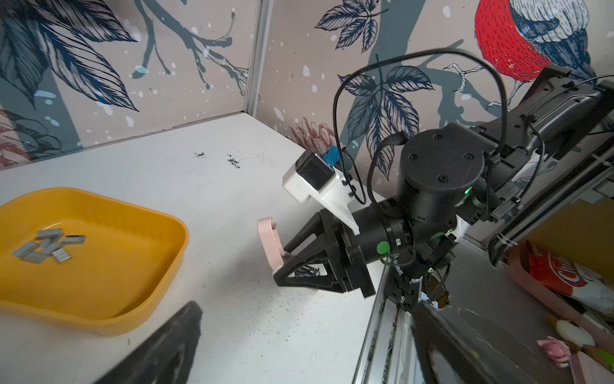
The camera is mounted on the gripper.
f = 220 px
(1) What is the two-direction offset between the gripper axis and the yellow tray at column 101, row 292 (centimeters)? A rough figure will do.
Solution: left 29, down 18
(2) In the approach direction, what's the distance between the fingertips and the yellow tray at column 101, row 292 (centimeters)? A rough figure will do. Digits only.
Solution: 16
